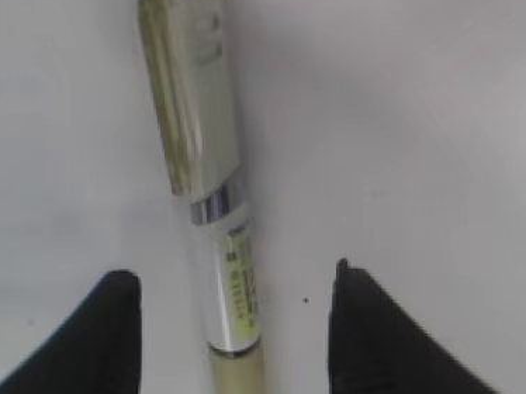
end-effector offset to the pen ... Left 0.009 meters / up 0.051 meters / forward 0.020 meters
